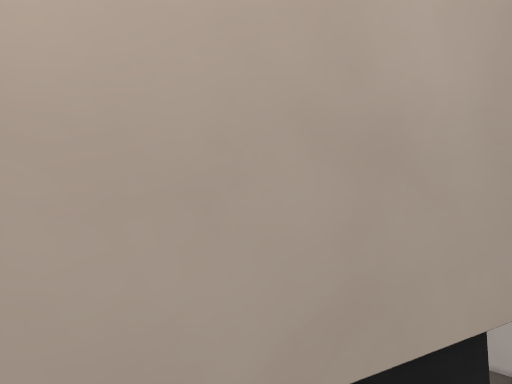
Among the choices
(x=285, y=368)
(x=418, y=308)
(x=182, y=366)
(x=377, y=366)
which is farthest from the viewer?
(x=418, y=308)

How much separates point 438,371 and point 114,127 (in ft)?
1.67

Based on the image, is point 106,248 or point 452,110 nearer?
point 106,248

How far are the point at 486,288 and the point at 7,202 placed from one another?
0.40 metres

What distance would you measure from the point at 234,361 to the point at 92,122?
159 mm

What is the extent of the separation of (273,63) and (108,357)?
7.89 inches

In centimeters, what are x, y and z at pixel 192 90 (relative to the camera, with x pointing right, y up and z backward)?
(-3.7, 5.9, -24.4)

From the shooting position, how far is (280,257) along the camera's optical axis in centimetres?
27.2

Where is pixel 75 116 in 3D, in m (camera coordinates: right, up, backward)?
(-0.090, 0.038, -0.209)

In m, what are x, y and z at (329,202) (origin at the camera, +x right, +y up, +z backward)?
(0.052, -0.007, -0.297)

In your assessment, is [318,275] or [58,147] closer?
[58,147]

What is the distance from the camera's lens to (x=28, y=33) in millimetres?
199

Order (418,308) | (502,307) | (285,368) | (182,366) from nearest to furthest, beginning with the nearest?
(182,366) → (285,368) → (418,308) → (502,307)

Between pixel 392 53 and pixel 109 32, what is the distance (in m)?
0.23

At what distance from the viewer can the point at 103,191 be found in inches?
8.43

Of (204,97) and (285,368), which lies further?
(285,368)

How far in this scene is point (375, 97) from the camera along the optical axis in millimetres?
328

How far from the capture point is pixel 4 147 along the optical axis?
0.19 m

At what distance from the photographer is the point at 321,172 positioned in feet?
0.96

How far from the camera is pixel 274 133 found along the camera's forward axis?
274mm

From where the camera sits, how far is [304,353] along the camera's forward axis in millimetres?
279

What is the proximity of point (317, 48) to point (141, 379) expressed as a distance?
9.43 inches

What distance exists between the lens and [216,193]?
0.817 feet
